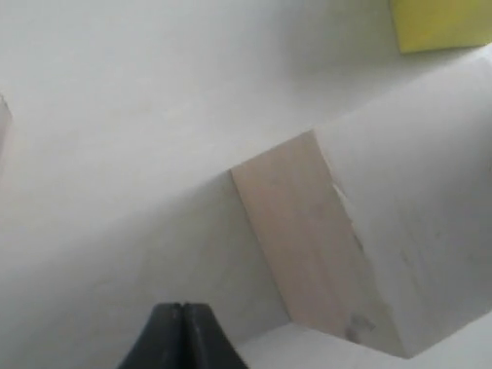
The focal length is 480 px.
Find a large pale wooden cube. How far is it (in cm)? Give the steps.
Position in the image: (370, 208)
Edge pixels: (355, 111), (456, 329)
Apparent size = √((456 - 355)² + (329 - 111)²) = 240 px
Actual size ≈ 7.9 cm
Distance from the camera = focal length · actual size / apparent size = 480 · 7.9 / 240 = 15.8 cm
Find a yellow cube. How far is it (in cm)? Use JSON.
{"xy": [429, 24], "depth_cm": 23.5}
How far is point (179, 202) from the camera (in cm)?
22.2
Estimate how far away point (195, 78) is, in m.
0.229
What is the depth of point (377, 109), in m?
0.159
